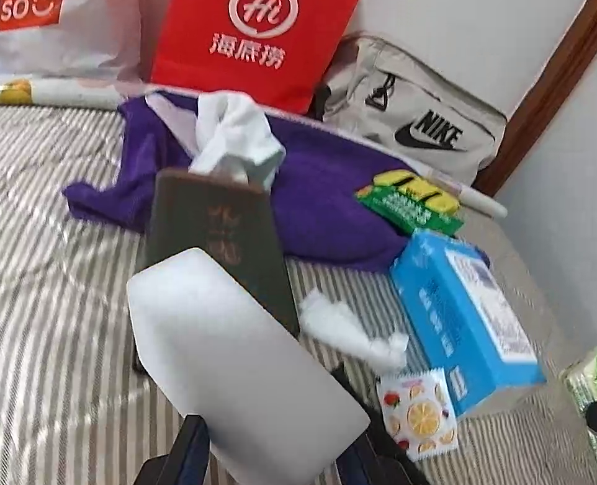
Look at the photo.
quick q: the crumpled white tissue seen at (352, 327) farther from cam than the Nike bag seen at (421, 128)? No
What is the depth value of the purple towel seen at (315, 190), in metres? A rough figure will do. 0.41 metres
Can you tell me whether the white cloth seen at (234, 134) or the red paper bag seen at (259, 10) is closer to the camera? The white cloth
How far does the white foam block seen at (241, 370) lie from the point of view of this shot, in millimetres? 96 millimetres
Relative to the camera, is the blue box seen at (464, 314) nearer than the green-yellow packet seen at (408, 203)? Yes
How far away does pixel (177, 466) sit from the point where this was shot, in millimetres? 73 millimetres
